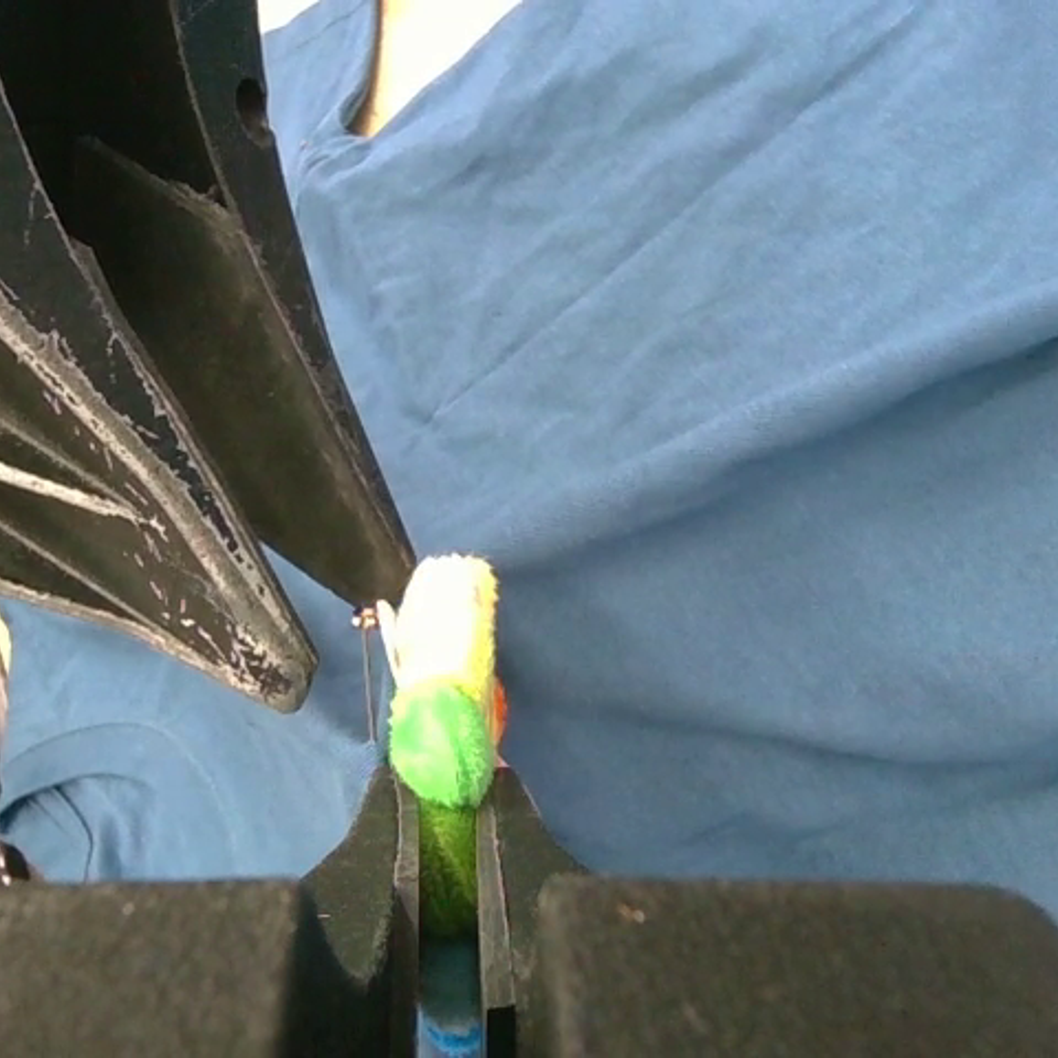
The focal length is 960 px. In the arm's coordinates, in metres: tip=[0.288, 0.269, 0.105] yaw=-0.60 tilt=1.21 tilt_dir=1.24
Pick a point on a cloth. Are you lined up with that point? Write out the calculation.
Cloth: at (856, 298)
Going straight down, the gripper lands at: (684, 823)
Error right in the picture: about 0.057 m
Error up in the picture: about 0.114 m
Picture right, in the arm's axes = (cos(yaw), sin(yaw)) = (cos(-0.60), sin(-0.60)) = (0.825, -0.565)
Picture up, in the arm's axes = (-sin(yaw), cos(yaw)) = (0.565, 0.825)
Move = error right * picture right + error up * picture up = 0.057 * (0.825, -0.565) + 0.114 * (0.565, 0.825) = (0.111, 0.062) m
New position = tip + move = (0.288, 0.269) + (0.111, 0.062) = (0.399, 0.331) m
Length of the move = sqrt(0.111^2 + 0.062^2) = 0.127 m
Lined up (within 0.02 m)? 0.127 >= 0.02, so no
